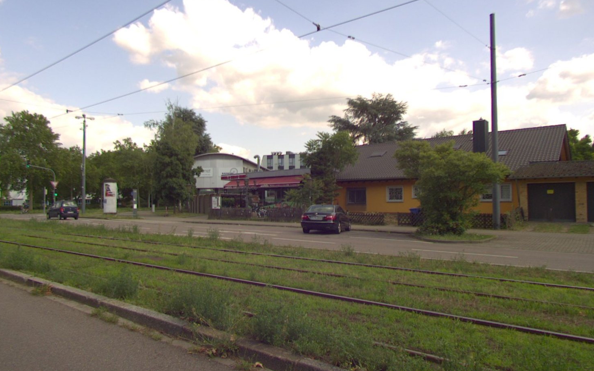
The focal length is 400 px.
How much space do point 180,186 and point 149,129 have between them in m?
10.7

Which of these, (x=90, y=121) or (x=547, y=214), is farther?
(x=90, y=121)

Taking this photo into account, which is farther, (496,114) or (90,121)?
(90,121)

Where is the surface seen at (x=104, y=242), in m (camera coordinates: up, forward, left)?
(-2.11, 15.12, 7.40)

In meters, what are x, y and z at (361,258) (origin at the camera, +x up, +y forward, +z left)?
(-1.75, 10.01, -1.57)

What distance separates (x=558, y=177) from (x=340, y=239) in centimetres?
1509

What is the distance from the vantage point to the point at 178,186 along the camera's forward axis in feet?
139

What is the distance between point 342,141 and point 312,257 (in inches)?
926

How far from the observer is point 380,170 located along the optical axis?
1384 inches

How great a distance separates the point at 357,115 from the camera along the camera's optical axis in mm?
61825

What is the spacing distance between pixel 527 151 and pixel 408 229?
13.4 meters

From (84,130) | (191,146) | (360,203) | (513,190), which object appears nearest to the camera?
(513,190)

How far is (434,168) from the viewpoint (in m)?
17.3

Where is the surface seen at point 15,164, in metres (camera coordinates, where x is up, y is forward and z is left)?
(3.52, 67.48, 48.70)

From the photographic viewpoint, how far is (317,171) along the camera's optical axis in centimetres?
3245

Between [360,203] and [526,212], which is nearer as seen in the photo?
[526,212]

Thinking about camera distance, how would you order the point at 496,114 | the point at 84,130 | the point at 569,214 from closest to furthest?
the point at 496,114
the point at 569,214
the point at 84,130

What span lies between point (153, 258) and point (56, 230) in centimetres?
1286

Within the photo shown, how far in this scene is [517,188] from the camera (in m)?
28.3

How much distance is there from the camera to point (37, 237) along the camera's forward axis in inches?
678

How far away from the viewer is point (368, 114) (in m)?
61.0

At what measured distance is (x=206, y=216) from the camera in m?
41.9

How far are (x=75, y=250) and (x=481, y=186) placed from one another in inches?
597
